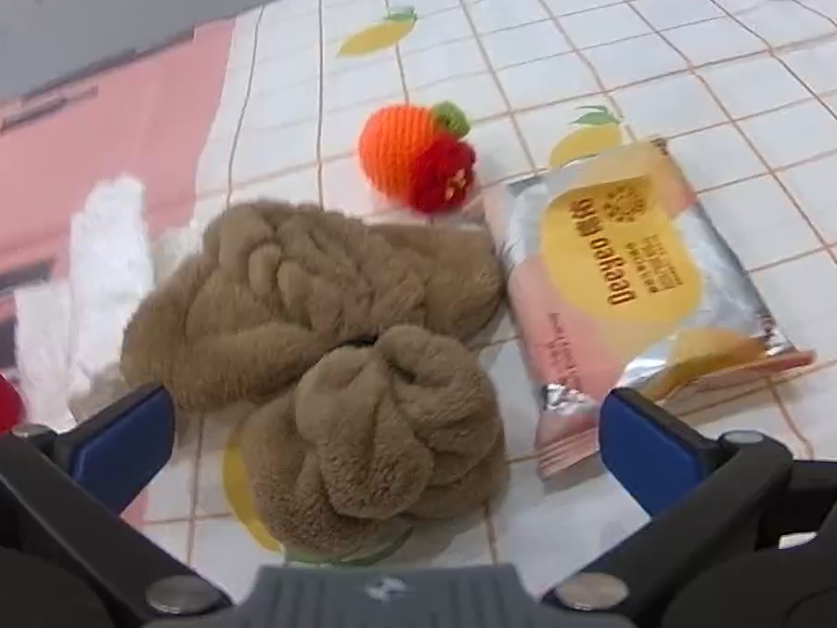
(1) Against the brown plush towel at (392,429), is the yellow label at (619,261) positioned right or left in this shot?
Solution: right
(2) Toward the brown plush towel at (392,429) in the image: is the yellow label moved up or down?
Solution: down
